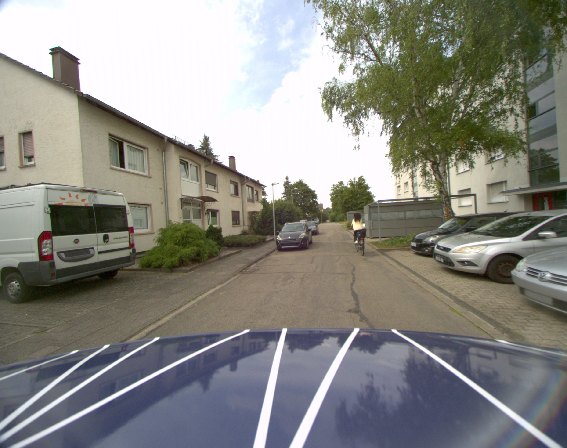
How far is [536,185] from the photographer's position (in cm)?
1114

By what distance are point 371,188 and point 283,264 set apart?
96.4 feet

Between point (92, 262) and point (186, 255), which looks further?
point (186, 255)

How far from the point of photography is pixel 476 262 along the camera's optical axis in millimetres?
4551

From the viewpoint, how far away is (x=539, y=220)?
474cm

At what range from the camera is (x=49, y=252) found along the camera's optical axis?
4.44m

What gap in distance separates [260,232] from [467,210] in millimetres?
16707

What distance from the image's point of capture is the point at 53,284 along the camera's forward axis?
449 cm

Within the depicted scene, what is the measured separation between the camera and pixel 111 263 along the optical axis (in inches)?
222

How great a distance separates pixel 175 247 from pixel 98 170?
4.47 metres

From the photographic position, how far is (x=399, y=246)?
9979 mm

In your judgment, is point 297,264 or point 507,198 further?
point 507,198

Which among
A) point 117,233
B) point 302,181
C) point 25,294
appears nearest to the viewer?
point 25,294

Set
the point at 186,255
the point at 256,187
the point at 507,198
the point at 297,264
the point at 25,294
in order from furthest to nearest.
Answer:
the point at 256,187
the point at 507,198
the point at 297,264
the point at 186,255
the point at 25,294

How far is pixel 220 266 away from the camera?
8.37 metres

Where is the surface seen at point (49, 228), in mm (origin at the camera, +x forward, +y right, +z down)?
(4482, -4890, 86)

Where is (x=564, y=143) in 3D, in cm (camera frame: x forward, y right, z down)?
(967, 1294, -369)

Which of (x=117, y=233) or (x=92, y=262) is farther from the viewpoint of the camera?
(x=117, y=233)

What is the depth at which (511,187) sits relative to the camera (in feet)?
41.6

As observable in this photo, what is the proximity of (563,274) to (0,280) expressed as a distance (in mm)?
10108

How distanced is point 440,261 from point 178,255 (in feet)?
25.3

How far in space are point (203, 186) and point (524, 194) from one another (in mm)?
18032

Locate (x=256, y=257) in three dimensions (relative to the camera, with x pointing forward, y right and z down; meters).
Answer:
(10.16, -1.28, 1.60)
